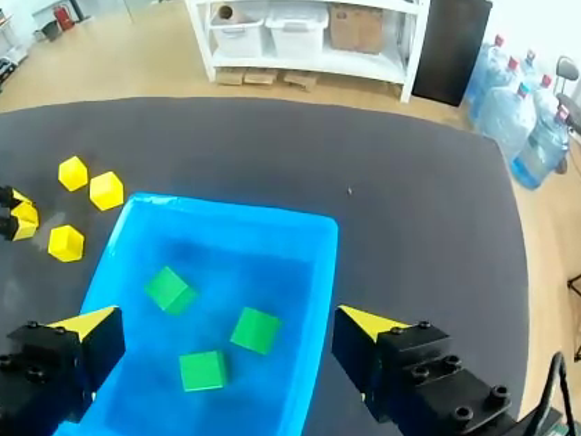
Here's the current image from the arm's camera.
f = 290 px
Give me the range from the camera to the point at (226, 352). Answer in m. No need to be exact. Use a full sentence.
In this image, the depth of the point at (226, 352) is roughly 0.23 m.
Please tell me whether the point at (192, 35) or the point at (91, 155) is farther from the camera. Use a full sentence.
When the point at (192, 35) and the point at (91, 155) are compared by camera distance, the farther is the point at (192, 35).
Of the point at (329, 50) and the point at (62, 68), which sits deeper in the scene? Use a full sentence.
Between the point at (329, 50) and the point at (62, 68), the greater distance from the camera belongs to the point at (62, 68).
What's the distance from my viewpoint to the point at (278, 126)? Answer in m. No need to be exact. Use a full sentence.
In this image, the depth of the point at (278, 126) is roughly 0.35 m.
